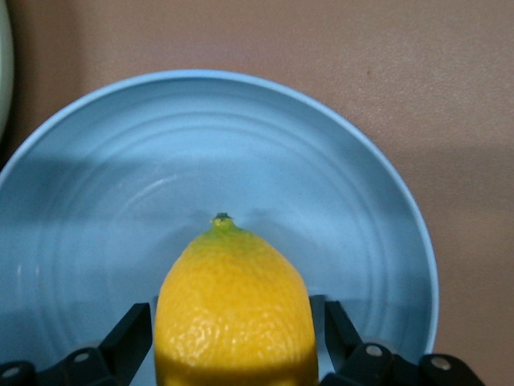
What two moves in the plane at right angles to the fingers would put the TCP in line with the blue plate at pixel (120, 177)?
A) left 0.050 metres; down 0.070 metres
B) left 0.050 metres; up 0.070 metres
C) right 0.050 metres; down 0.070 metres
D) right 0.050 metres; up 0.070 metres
B) left 0.050 metres; up 0.070 metres

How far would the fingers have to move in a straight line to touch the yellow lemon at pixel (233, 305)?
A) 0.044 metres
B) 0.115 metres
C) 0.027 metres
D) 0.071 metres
D) 0.071 metres

